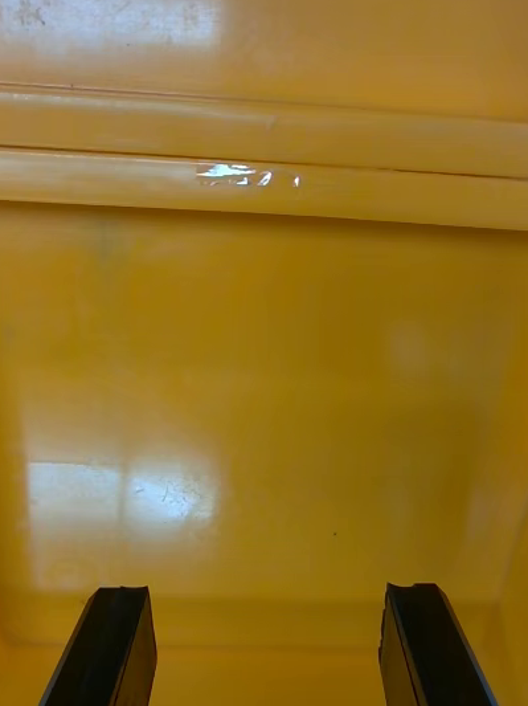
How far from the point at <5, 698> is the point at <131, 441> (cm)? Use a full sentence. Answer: Taking depth into account, the point at <131, 441> and the point at <5, 698> are 16.7 cm apart.
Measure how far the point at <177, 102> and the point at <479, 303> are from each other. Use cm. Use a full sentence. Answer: The point at <177, 102> and the point at <479, 303> sit about 16.0 cm from each other.
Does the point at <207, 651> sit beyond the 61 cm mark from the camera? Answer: No
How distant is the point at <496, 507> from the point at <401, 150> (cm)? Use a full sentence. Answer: In the real scene, the point at <401, 150> and the point at <496, 507> are separated by 21.2 cm, point to point.
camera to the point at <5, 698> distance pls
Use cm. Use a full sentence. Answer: The point at <5, 698> lies at roughly 28.5 cm from the camera.
